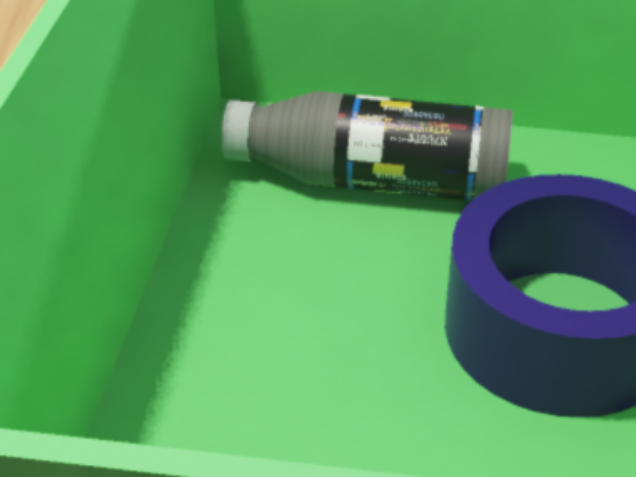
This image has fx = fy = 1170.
Q1. Distance of the spot at pixel <279, 79> from the lens?
(1) 72 millimetres (2) 316 millimetres (3) 151 millimetres (4) 661 millimetres
A1. 4

Q2. Tell me the distance from the camera to the bottle located at <374, 142>.
(1) 1089 millimetres (2) 577 millimetres (3) 162 millimetres (4) 306 millimetres
A2. 2

Q3. Which object has the greater depth, the spot at pixel <109, 204> or the spot at pixel <371, 142>?
(1) the spot at pixel <109, 204> (2) the spot at pixel <371, 142>
A3. 2

Q4. Distance, the bottle located at <374, 142> to the spot at pixel <323, 107>?
(1) 32 millimetres (2) 5 millimetres (3) 17 millimetres (4) 9 millimetres
A4. 1

